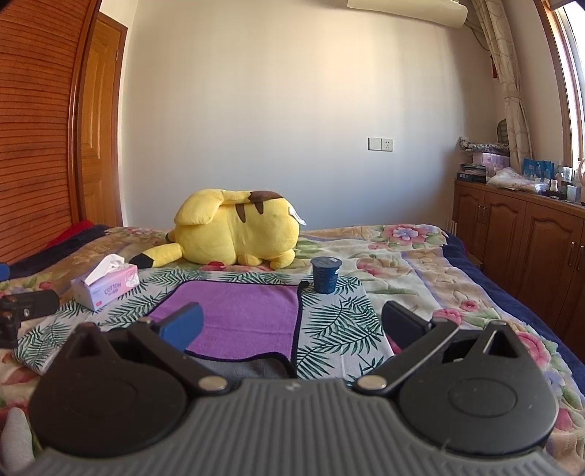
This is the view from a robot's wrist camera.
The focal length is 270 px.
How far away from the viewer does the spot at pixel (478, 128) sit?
1.5 m

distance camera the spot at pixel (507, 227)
1.1 m

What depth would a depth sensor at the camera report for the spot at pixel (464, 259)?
0.8 m

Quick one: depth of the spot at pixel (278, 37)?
1.5 m

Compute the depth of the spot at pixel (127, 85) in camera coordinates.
1.6 m

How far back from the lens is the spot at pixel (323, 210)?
1.8 m

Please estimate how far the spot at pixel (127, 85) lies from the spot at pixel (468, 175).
2.6 m

